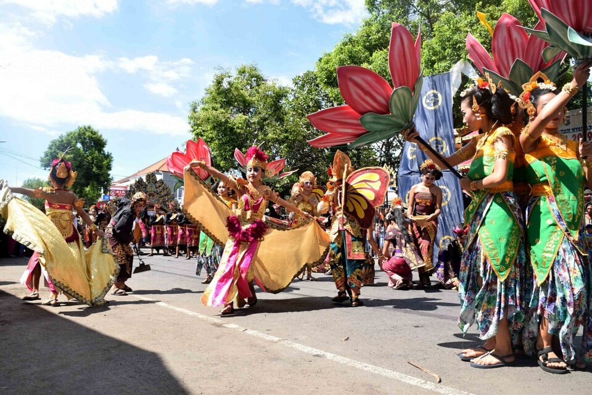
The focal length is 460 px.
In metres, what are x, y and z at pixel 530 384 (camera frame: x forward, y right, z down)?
(3.02, 1.54, 1.23)

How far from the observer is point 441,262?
7.98 m

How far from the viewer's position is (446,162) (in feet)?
12.6

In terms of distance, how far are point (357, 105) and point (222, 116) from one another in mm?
24085

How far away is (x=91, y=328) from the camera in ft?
16.3

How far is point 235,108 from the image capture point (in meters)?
28.6

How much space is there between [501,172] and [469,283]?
0.90 m

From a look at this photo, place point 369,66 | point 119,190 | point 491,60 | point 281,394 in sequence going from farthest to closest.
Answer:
point 119,190 → point 369,66 → point 491,60 → point 281,394

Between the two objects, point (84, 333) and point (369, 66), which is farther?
point (369, 66)

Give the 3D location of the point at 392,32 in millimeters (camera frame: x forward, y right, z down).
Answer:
(3463, 727, -1244)

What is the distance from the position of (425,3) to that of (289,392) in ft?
67.5

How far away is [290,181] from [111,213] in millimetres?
9266

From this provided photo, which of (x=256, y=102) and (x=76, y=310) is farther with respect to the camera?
(x=256, y=102)

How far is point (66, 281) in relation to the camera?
20.0 ft

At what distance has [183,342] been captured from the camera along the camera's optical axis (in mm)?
4227

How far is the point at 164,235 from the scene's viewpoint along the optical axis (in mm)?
20000

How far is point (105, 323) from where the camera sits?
17.0 feet

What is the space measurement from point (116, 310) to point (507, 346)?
4.79m

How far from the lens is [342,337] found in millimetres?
4375

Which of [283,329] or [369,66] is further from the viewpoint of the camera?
[369,66]

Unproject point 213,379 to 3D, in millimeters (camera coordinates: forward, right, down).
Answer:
(3188, -571, 1265)

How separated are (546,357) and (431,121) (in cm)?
835

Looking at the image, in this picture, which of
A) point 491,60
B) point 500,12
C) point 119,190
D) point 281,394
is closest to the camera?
point 281,394
